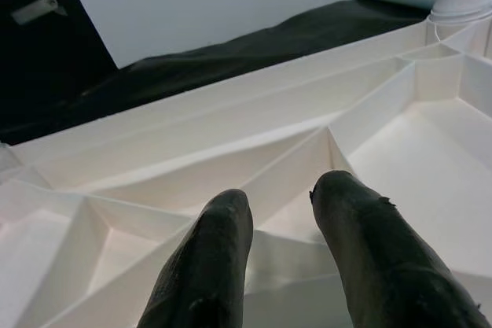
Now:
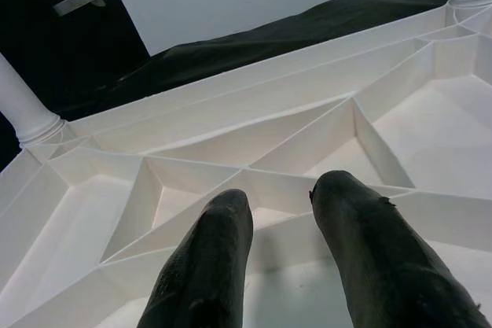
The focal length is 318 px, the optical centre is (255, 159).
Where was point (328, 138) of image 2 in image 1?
[300, 175]
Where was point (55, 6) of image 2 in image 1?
[13, 15]
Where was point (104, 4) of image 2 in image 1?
[65, 13]
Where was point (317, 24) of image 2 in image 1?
[292, 38]
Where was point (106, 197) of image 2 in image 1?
[44, 239]
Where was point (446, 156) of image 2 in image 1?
[436, 198]
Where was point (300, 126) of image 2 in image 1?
[267, 160]
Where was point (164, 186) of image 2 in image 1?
[112, 229]
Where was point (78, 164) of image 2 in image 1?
[15, 199]
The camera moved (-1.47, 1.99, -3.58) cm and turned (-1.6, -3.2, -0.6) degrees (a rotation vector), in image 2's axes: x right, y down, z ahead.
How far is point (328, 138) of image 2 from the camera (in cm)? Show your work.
Same point in image 1: (300, 175)
Lens distortion: small
Corrected for the turn = (300, 175) rotated by (1.6, 3.2, 0.6) degrees = (318, 167)
Disparity in y = 167 - 138 = 29 px
Pixels from centre = 167 - 159 = 8 px
Depth = (focal length · move down - pixels from centre · move ahead) / disparity = (318 · 1.99 - 8 · (-3.58)) / 29 = (632.82 - (-28.64)) / 29 = 661.46 / 29 = 22.8 cm
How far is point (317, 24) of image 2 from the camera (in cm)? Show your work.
Same point in image 1: (292, 38)
Lens distortion: small
Corrected for the turn = (292, 38) rotated by (1.6, 3.2, 0.6) degrees = (312, 27)
Disparity in x = 312 - 317 = -5 px, too small to triangulate
Depth by eye ≈ 51.8 cm
